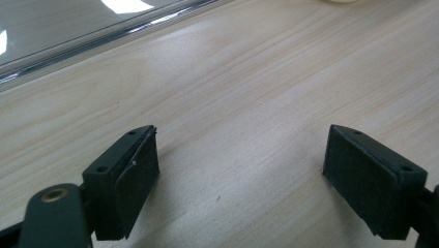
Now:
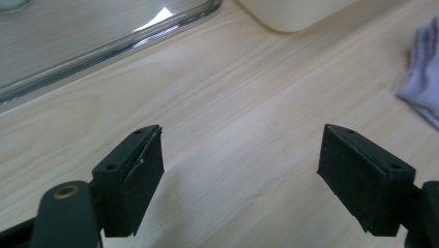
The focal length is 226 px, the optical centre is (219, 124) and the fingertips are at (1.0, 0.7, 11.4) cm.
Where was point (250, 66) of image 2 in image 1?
[303, 35]
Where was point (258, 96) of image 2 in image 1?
[315, 64]
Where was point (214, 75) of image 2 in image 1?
[266, 43]
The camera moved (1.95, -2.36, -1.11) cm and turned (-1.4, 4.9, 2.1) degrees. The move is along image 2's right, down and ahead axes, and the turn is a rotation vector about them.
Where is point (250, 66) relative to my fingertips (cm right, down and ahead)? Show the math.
In image 1: (303, 35)
Lens distortion: small
With the camera's turn undone = (303, 35) rotated by (1.4, -4.9, -2.1) degrees = (279, 28)
Disparity in y = 28 - 66 = -38 px
Pixels from centre = 28 - 124 = -96 px
Depth = (focal length × move down - pixels from centre × move ahead) / disparity = (226 × (-2.36) - (-96) × (-1.11)) / (-38) = (-533.36 - 106.56) / (-38) = -639.92 / (-38) = 16.8 cm
Right of the camera = (x - centre x) × depth / focal length = (250 - 219) × 16.8 / 226 = 2.3 cm
Down from the camera = (y - centre y) × depth / focal length = (66 - 124) × 16.8 / 226 = -4.3 cm
From the fingertips = (right, down, depth) - fingertips = (2.3, -4.3, 16.8) - (1.0, 0.7, 11.4) = (1.3, -5.0, 5.4) cm
Between the fingers? no
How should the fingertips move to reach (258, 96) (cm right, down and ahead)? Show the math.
In image 1: (315, 64)
Lens distortion: small
With the camera's turn undone = (315, 64) rotated by (1.4, -4.9, -2.1) degrees = (291, 57)
Disparity in y = 57 - 96 = -39 px
Pixels from centre = 57 - 124 = -67 px
Depth = (focal length × move down - pixels from centre × move ahead) / disparity = (226 × (-2.36) - (-67) × (-1.11)) / (-39) = (-533.36 - 74.37) / (-39) = -607.73 / (-39) = 15.6 cm
Right of the camera = (x - centre x) × depth / focal length = (258 - 219) × 15.6 / 226 = 2.7 cm
Down from the camera = (y - centre y) × depth / focal length = (96 - 124) × 15.6 / 226 = -1.9 cm
From the fingertips = (right, down, depth) - fingertips = (2.7, -1.9, 15.6) - (1.0, 0.7, 11.4) = (1.7, -2.6, 4.2) cm
Between the fingers? no
